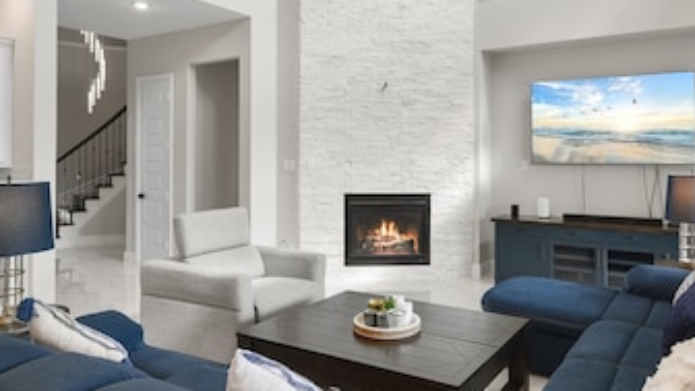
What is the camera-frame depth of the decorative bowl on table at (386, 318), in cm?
296.7
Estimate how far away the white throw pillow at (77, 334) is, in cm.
198.6
